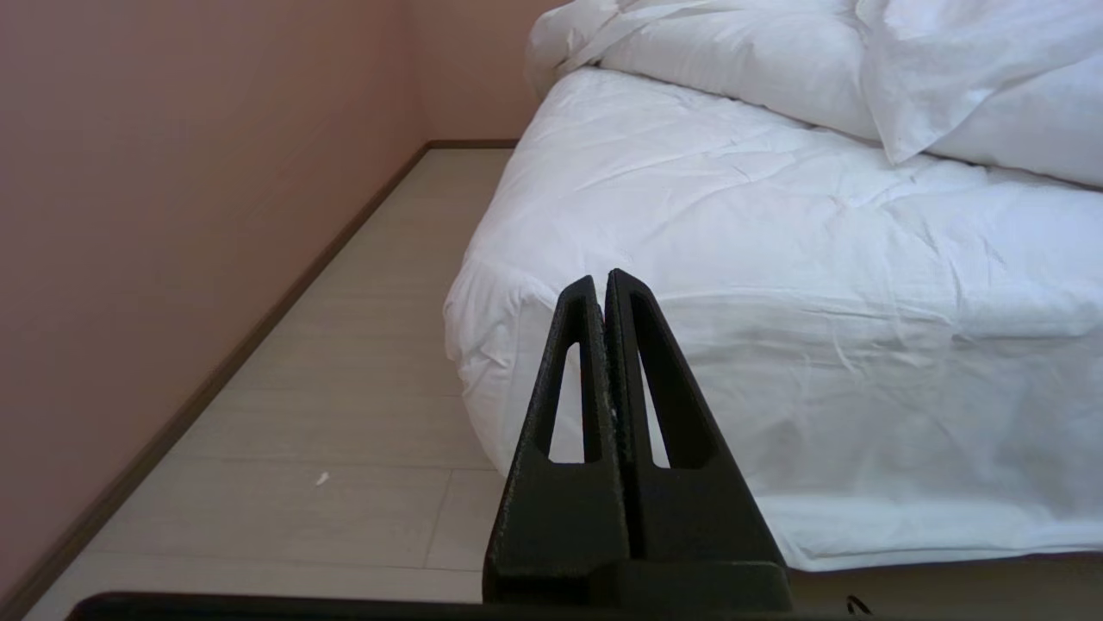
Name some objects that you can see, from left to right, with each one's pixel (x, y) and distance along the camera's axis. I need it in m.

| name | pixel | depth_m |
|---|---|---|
| white bed | [902, 362] | 0.452 |
| white duvet | [1006, 83] | 0.550 |
| white pillow | [1007, 83] | 0.550 |

